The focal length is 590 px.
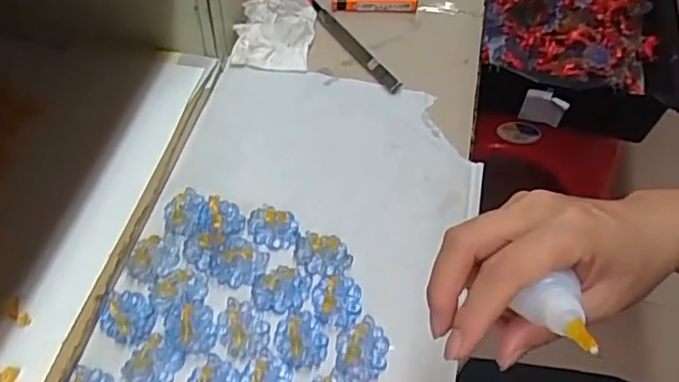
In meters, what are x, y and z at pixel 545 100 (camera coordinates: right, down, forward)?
(0.254, -0.112, 0.744)

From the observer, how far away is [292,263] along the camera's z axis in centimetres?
39.4

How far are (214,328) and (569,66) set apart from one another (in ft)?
2.00

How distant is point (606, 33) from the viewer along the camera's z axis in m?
0.82

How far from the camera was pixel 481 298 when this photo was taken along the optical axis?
245 mm

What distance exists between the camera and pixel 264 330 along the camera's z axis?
365mm

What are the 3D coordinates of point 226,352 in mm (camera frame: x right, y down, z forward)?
(-69, 97, 355)

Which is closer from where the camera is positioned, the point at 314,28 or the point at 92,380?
the point at 92,380

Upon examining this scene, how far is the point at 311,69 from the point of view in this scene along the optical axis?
0.51m

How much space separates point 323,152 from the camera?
1.520ft

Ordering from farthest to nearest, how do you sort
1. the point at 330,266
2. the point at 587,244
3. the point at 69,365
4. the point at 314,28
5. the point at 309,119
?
the point at 314,28
the point at 309,119
the point at 330,266
the point at 69,365
the point at 587,244

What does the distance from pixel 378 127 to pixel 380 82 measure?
0.173 ft

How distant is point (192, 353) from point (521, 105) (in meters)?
0.56

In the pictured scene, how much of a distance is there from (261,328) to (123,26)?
11.12 inches

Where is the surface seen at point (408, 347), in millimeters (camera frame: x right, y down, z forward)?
(41, 94, 362)

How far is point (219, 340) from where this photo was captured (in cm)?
35.9

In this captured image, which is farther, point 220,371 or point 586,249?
point 220,371

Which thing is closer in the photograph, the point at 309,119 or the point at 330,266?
the point at 330,266

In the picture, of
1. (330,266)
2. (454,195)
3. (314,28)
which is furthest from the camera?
(314,28)

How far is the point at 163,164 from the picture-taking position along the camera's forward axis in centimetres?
41.4

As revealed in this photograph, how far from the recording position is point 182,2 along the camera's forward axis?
45.2 cm

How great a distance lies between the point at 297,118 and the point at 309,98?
0.02 m

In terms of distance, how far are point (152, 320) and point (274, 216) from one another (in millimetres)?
105
